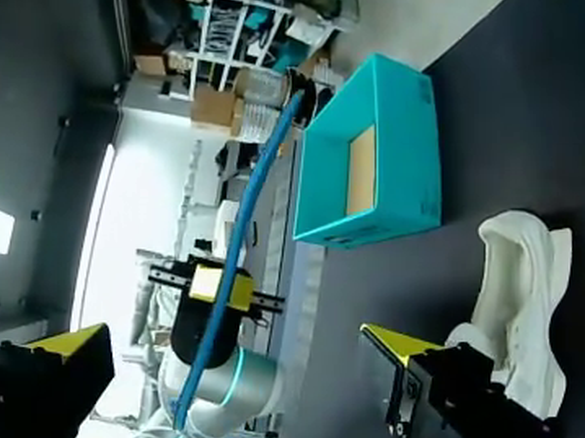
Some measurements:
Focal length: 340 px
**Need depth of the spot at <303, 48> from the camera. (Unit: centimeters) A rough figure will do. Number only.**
356

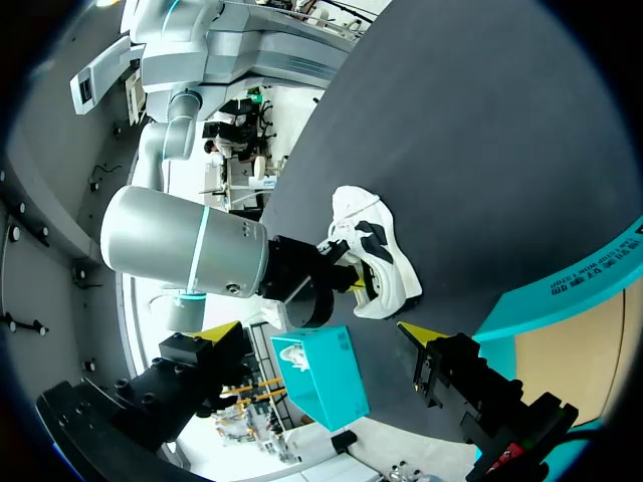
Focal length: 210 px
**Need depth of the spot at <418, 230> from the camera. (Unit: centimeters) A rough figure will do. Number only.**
34

